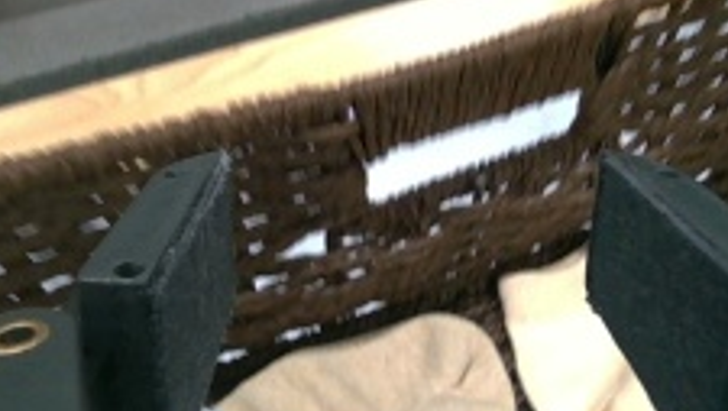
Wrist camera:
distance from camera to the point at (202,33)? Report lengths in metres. 1.384
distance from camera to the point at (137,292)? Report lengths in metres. 0.070
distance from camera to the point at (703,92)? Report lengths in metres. 0.244
